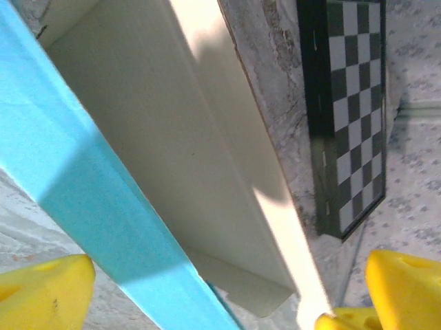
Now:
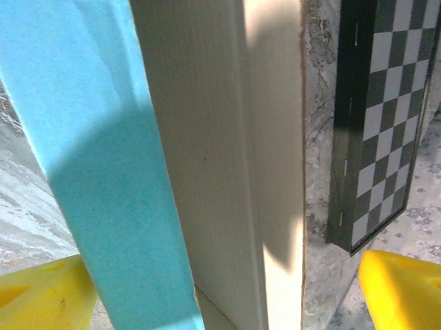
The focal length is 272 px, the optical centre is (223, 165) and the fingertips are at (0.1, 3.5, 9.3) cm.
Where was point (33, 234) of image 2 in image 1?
[48, 229]
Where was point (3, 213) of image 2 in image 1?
[20, 209]
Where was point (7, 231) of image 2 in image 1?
[25, 226]
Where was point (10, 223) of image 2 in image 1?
[27, 218]
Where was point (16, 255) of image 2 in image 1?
[33, 250]
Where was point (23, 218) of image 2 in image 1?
[38, 214]
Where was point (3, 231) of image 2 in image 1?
[21, 226]
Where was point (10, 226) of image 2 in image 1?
[27, 221]
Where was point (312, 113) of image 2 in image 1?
[287, 111]
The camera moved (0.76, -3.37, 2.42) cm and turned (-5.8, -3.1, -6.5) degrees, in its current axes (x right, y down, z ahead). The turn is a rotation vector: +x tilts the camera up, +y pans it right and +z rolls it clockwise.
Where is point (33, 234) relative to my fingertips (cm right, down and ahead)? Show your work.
Match in image 1: (48, 229)
Lens distortion: small
Corrected for the turn = (48, 229) rotated by (5.8, 3.1, 6.5) degrees = (66, 181)
Shift in y = 181 - 234 = -53 px
Pixels from centre = 181 - 165 = 16 px
Depth = (focal length × move down - pixels from centre × move ahead) / shift = (272 × (-3.37) - 16 × 2.42) / (-53) = (-916.64 - 38.72) / (-53) = -955.36 / (-53) = 18.0 cm
Right of the camera ≈ -12.8 cm
Down from the camera ≈ 4.7 cm
Offset = (right, down, depth) - fingertips = (-12.8, 4.7, 18.0) - (0.1, 3.5, 9.3) = (-12.9, 1.2, 8.7) cm
Would the fingertips close on that exact spot? no
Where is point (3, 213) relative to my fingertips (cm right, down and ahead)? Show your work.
Match in image 1: (20, 209)
Lens distortion: small
Corrected for the turn = (20, 209) rotated by (5.8, 3.1, 6.5) degrees = (41, 159)
Shift in y = 159 - 213 = -54 px
Pixels from centre = 159 - 165 = -6 px
Depth = (focal length × move down - pixels from centre × move ahead) / shift = (272 × (-3.37) - (-6) × 2.42) / (-54) = (-916.64 - (-14.52)) / (-54) = -902.12 / (-54) = 16.7 cm
Right of the camera ≈ -13.8 cm
Down from the camera ≈ 3.0 cm
Offset = (right, down, depth) - fingertips = (-13.8, 3.0, 16.7) - (0.1, 3.5, 9.3) = (-13.9, -0.5, 7.4) cm
Would the fingertips close on that exact spot? no
